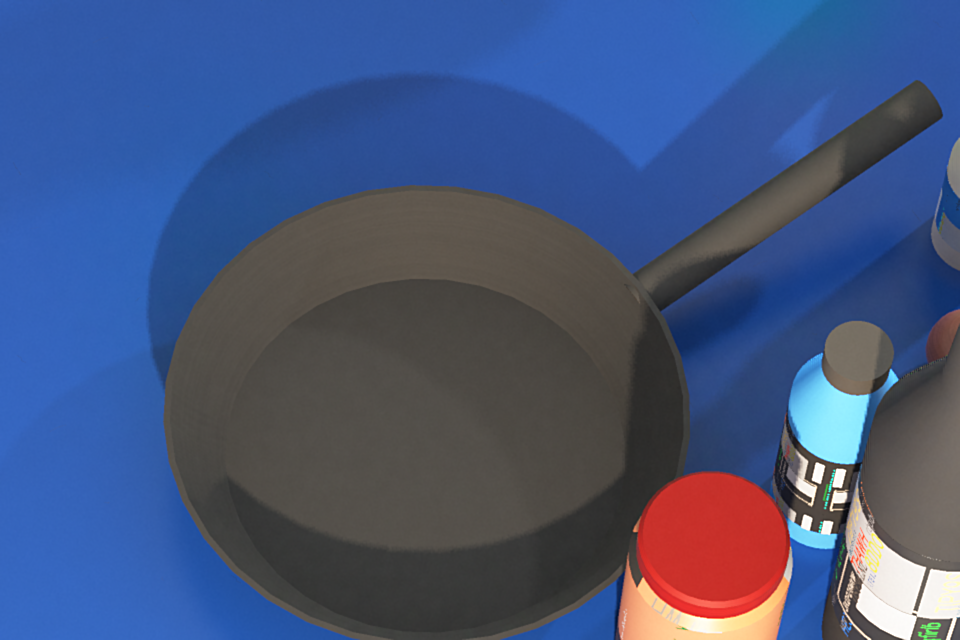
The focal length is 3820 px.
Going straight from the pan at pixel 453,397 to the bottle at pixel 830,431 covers 0.20 meters.
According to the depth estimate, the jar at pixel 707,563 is 1.61 meters from the camera.
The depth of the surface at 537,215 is 1.79 meters.
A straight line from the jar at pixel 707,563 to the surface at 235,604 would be 0.24 meters long.
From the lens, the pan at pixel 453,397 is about 1.79 meters away.
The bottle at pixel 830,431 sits 1.67 meters from the camera.
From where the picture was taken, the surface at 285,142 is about 1.86 meters away.
